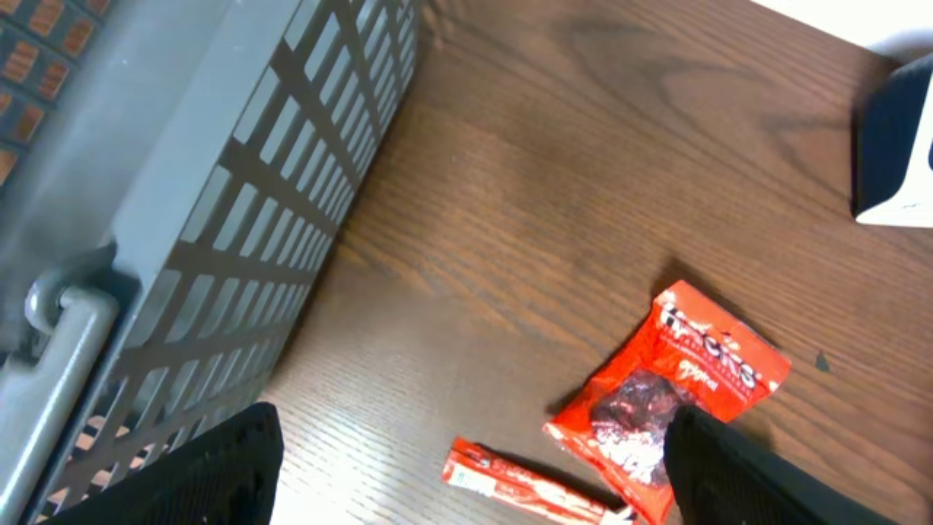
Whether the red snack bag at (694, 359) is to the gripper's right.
yep
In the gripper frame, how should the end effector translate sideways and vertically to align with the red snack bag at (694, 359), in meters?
0.166 m to the right, 0.145 m down
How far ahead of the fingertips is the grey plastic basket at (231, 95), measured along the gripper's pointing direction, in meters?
0.057 m
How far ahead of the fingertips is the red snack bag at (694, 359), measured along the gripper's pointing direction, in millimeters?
211 mm
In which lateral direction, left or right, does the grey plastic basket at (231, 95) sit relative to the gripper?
left
